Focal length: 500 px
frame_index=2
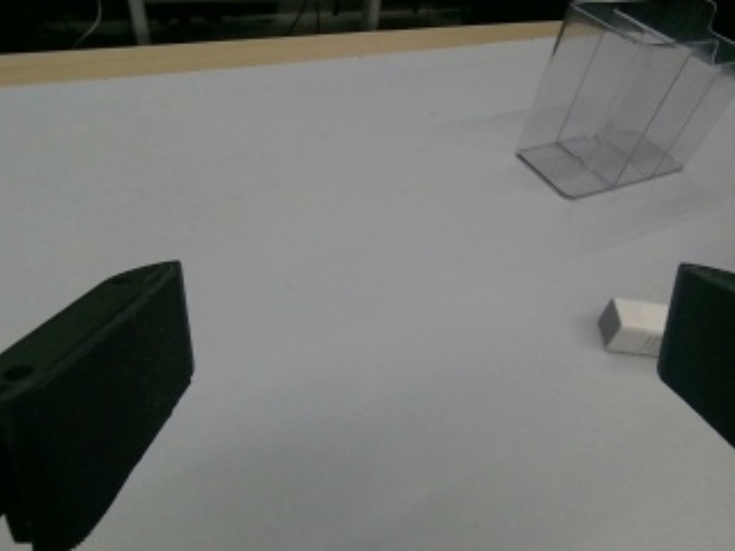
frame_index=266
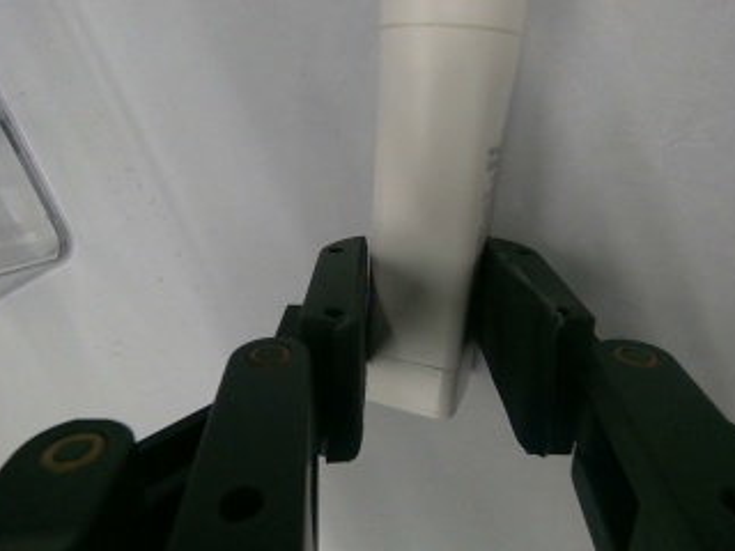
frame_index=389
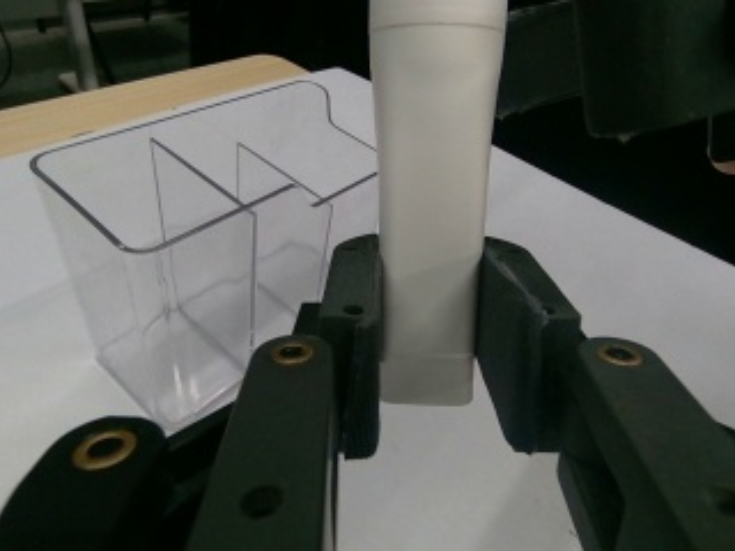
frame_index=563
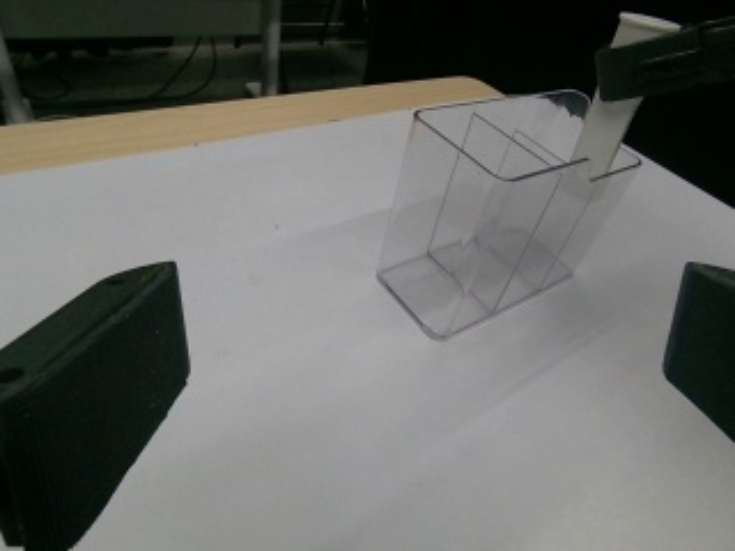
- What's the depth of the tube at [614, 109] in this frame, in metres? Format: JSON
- {"value_m": 0.237}
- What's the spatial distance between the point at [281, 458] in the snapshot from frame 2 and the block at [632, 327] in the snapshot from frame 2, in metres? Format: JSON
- {"value_m": 0.164}
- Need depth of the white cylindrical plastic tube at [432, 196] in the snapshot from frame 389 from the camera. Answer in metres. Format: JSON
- {"value_m": 0.082}
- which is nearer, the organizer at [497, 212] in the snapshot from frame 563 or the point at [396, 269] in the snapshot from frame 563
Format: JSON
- {"value": "organizer at [497, 212] in the snapshot from frame 563"}
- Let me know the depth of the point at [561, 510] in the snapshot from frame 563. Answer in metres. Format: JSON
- {"value_m": 0.205}
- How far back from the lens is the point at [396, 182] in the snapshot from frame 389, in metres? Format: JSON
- {"value_m": 0.082}
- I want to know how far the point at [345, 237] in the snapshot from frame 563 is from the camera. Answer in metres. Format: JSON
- {"value_m": 0.315}
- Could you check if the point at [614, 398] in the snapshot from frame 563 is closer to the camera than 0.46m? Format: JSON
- {"value": true}
